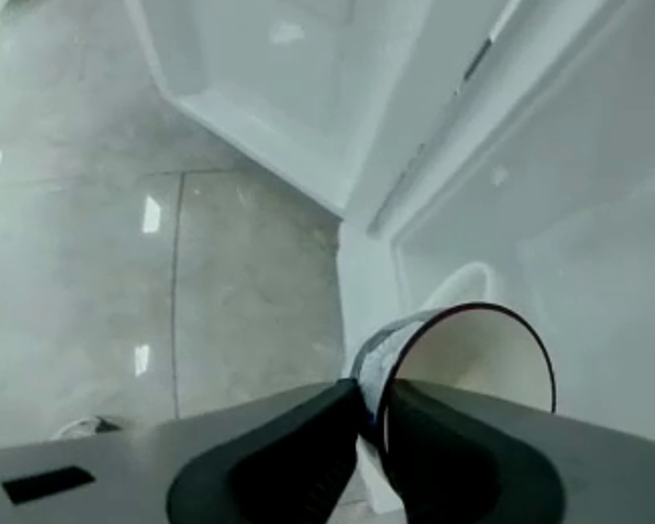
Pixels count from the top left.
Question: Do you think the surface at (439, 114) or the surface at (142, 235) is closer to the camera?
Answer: surface at (439, 114)

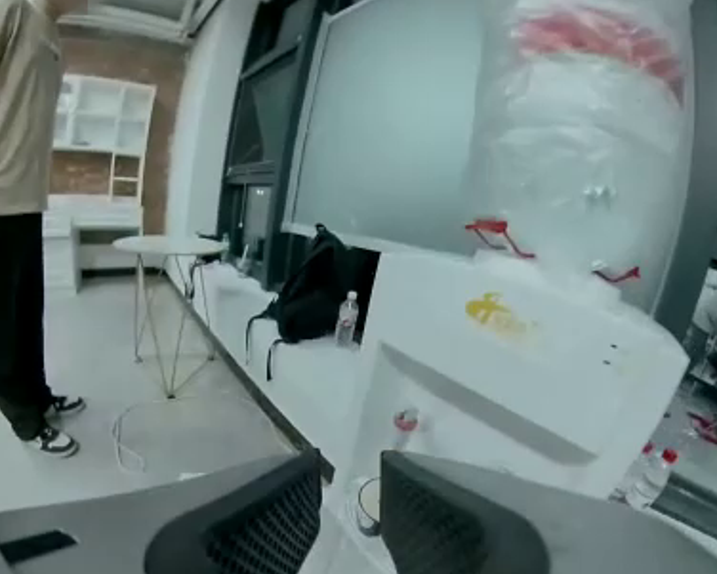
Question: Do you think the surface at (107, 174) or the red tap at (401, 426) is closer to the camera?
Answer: red tap at (401, 426)

